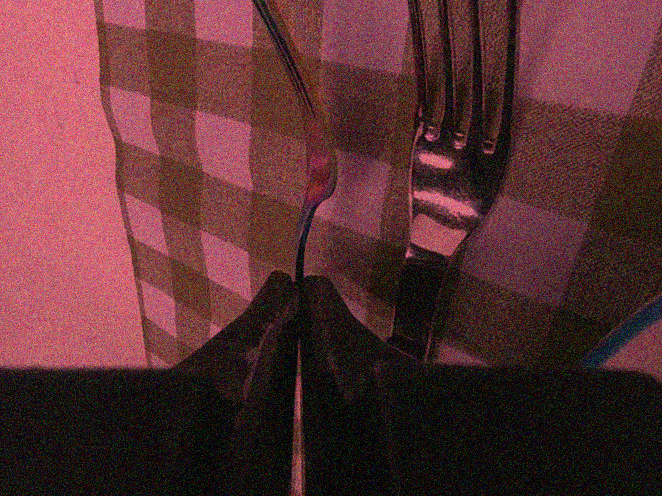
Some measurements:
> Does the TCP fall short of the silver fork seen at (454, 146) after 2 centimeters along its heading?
no
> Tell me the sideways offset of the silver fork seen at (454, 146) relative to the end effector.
3.7 centimeters right
